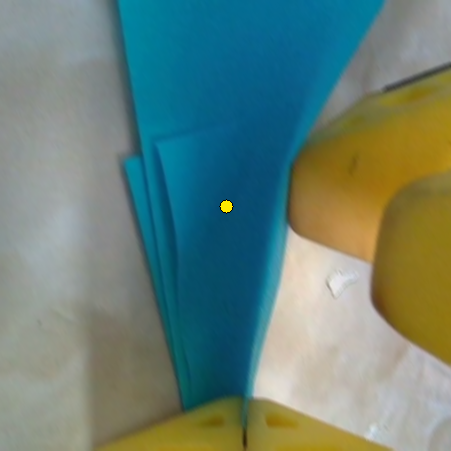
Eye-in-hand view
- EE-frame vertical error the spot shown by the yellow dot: Up 4.6 cm
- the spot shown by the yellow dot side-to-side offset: Left 0.3 cm
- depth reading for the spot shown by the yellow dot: 7.6 cm
